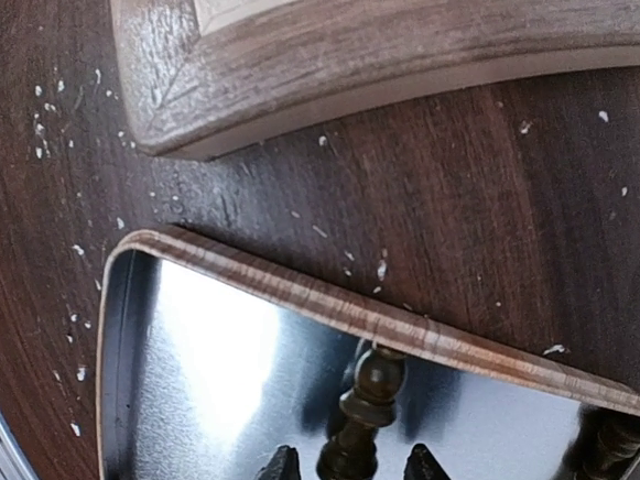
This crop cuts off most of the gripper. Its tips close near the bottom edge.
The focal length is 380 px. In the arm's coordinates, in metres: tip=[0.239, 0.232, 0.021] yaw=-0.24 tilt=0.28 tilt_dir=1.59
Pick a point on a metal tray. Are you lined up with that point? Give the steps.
Metal tray: at (220, 373)
Spot straight below the gripper: (350, 461)
Error right in the image ≈ -0.038 m
Error up in the image ≈ 0.021 m
Image right, in the arm's axes = (cos(yaw), sin(yaw)) = (cos(-0.24), sin(-0.24)) = (0.971, -0.238)
Image up, in the arm's axes = (-sin(yaw), cos(yaw)) = (0.238, 0.971)
Move = error right × image right + error up × image up = -0.038 × (0.971, -0.238) + 0.021 × (0.238, 0.971) = (-0.032, 0.029) m
Target = tip + move = (0.239, 0.232) + (-0.032, 0.029) = (0.207, 0.261) m
Distance to move = √((-0.032)² + 0.029²) = 0.043 m
Lined up (within 0.02 m)? 0.043 ≥ 0.02, so no
